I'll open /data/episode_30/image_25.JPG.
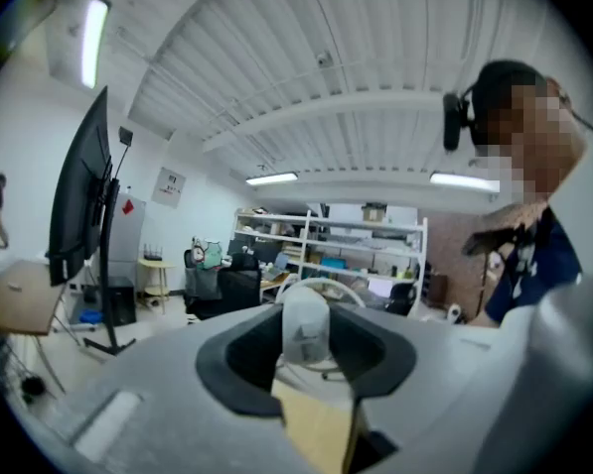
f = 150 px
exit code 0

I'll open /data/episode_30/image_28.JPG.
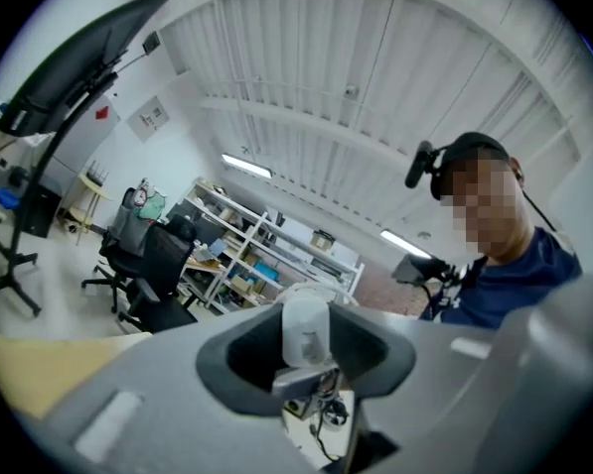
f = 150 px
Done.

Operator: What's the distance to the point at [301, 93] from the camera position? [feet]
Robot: around 4 feet
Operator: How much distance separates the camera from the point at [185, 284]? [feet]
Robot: around 6 feet
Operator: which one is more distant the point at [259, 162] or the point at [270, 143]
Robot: the point at [259, 162]
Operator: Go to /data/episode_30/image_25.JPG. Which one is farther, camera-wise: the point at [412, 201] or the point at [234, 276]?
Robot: the point at [412, 201]
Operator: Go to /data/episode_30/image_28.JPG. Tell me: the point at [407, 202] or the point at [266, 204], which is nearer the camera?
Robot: the point at [407, 202]
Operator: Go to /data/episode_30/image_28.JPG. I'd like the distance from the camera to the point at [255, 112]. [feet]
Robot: around 5 feet
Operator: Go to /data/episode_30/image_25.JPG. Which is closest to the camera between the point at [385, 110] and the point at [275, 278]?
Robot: the point at [385, 110]
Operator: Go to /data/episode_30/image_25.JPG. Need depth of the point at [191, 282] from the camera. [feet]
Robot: around 5 feet
